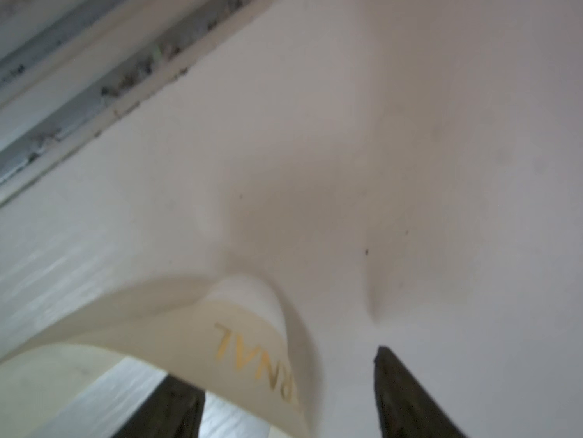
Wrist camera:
Pick the nearer of pixel x=429, y=279 and pixel x=428, y=409.
pixel x=428, y=409
Pick the nearer of the aluminium rail at x=19, y=113 and pixel x=433, y=310.
the aluminium rail at x=19, y=113
Pick the nearer of pixel x=9, y=10 and pixel x=562, y=395.
pixel x=9, y=10
How far does the camera sit from pixel x=84, y=304?
approx. 8.9 centimetres
the depth at pixel x=175, y=373?
approx. 7.2 centimetres
